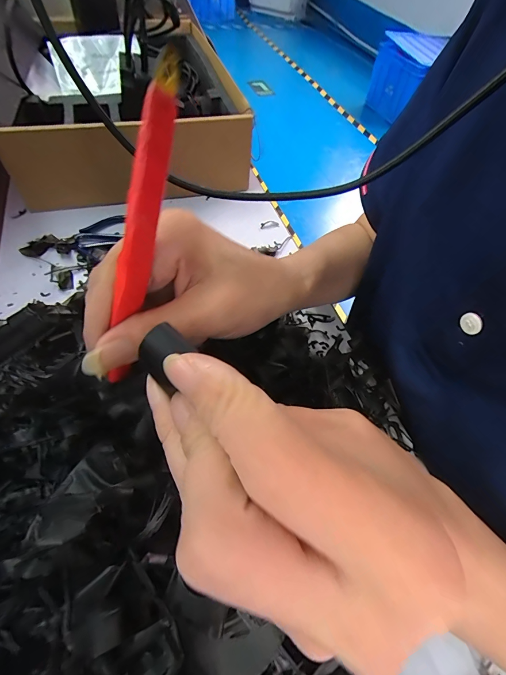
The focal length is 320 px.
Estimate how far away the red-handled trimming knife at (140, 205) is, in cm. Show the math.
Edges: (168, 49), (121, 322)
True span across the view ~ 10.8 cm
Apparent span = sqrt((168 - 121)**2 + (322 - 49)**2) = 277 px
Depth = focal length * true span / apparent span = 320 * 10.8 / 277 = 12.5 cm
